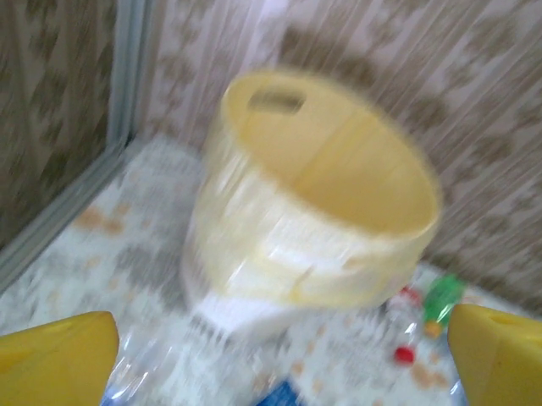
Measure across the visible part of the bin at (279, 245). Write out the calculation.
Actual size ~ 23.4 cm
Edge pixels: (199, 189), (432, 237)
Size in the image = sqrt((432 - 199)**2 + (237 - 189)**2) = 238 px
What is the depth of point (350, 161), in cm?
49.0
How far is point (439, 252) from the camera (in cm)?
76.9
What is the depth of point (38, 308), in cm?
40.5
